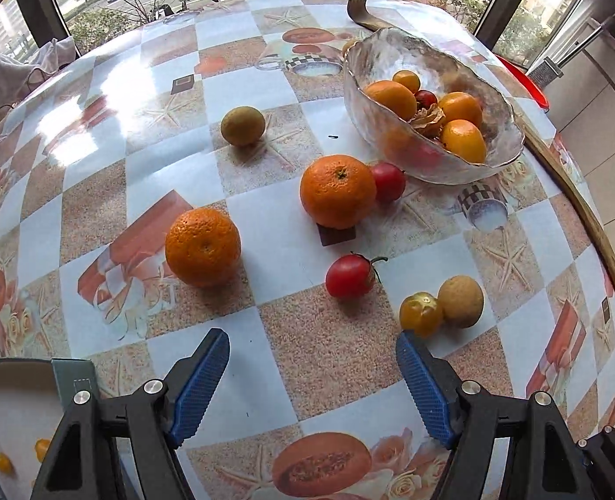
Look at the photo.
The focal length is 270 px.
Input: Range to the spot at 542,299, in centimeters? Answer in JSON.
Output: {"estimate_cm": 14.1}
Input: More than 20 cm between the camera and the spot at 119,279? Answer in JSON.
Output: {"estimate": false}
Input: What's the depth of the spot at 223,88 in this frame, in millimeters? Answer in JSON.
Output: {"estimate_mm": 177}
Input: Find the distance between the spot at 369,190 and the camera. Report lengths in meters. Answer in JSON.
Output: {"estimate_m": 0.124}
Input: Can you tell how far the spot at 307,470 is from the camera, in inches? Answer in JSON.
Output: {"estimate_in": 4.1}
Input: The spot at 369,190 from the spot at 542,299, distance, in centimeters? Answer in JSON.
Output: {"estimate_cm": 15.8}
